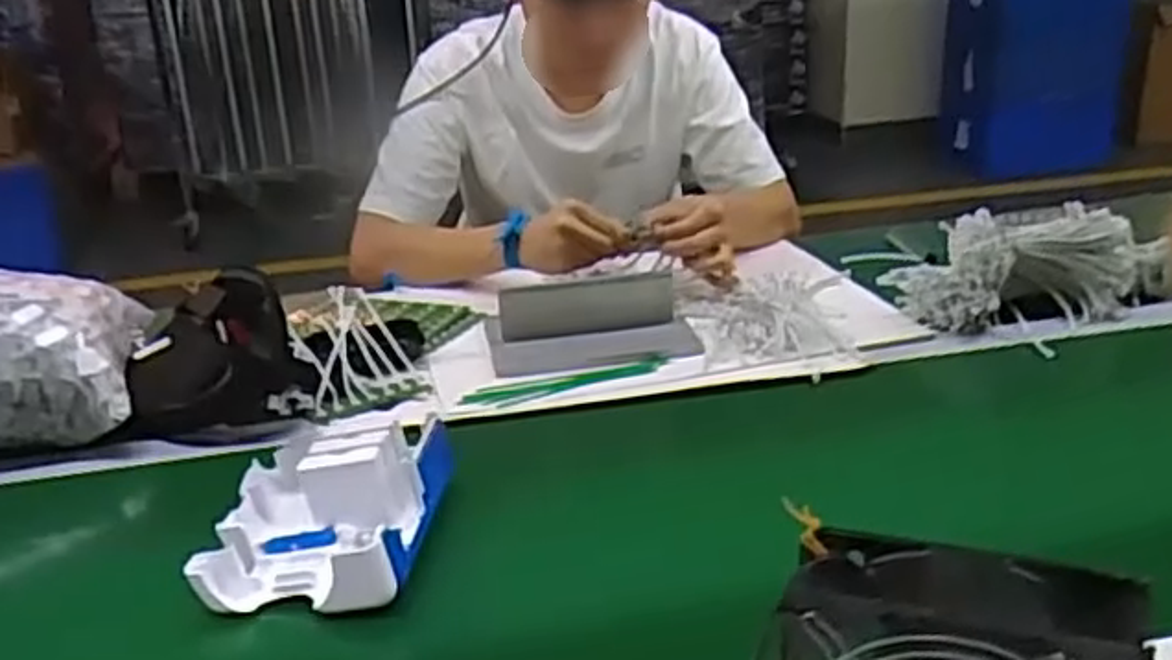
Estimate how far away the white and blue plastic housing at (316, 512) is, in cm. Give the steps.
Edge pixels: (189, 585), (443, 425)
Physical size ~ 21.2 cm
Size in the image = sqrt((443 - 189)**2 + (585 - 425)**2) = 300 px
Focal length ~ 1090 px
Depth = focal length * physical size / size in the image = 1090 * 21.2 / 300 = 77.0 cm
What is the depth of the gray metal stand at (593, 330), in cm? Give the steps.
Edge pixels: (489, 349), (689, 325)
Physical size ~ 20.2 cm
Size in the image = sqrt((689 - 489)**2 + (349 - 325)**2) = 201 px
Depth = focal length * physical size / size in the image = 1090 * 20.2 / 201 = 109.5 cm
